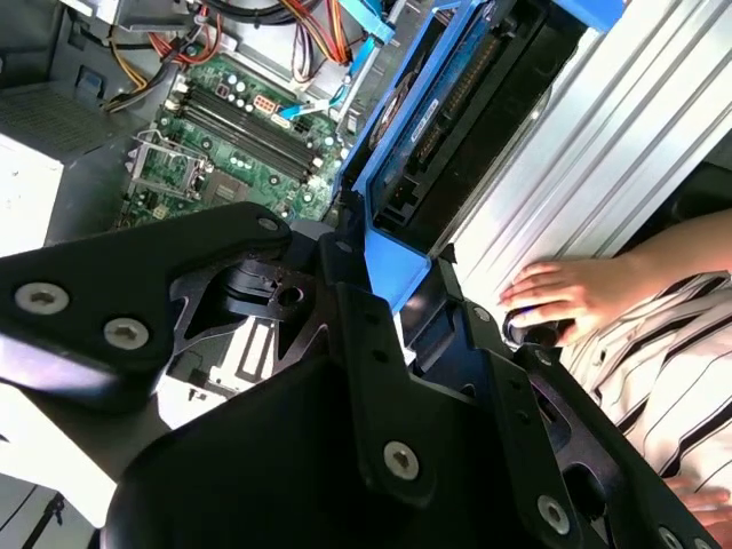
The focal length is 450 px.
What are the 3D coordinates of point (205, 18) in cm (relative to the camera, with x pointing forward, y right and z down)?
(37.5, -13.3, -21.2)

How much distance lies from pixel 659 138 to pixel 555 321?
222mm

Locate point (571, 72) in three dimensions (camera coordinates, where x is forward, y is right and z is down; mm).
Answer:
(435, 201, -194)

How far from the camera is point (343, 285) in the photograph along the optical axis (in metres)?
0.097

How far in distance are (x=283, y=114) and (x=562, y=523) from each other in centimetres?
38.8

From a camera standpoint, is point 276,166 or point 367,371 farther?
point 276,166

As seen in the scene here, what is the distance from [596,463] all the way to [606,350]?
74.4 centimetres

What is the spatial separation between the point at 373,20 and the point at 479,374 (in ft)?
0.781

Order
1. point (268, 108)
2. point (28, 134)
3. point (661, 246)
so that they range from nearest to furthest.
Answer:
point (28, 134), point (268, 108), point (661, 246)

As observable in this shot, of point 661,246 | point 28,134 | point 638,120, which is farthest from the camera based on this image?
point 661,246

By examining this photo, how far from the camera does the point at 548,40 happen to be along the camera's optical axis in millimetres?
120

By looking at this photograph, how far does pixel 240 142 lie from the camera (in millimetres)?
448

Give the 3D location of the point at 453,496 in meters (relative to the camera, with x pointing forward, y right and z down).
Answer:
(0.069, 0.014, 0.034)

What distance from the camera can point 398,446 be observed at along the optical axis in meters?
0.067

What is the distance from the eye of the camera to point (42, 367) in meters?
0.060

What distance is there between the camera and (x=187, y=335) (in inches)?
3.88

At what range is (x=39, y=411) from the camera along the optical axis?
61 millimetres

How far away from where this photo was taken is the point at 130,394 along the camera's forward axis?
6.4 cm

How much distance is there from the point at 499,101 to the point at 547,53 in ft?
0.055

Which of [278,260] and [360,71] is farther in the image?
[360,71]

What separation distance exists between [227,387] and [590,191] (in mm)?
436

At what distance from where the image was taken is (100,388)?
62 millimetres

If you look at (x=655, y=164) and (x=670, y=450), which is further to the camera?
(x=670, y=450)
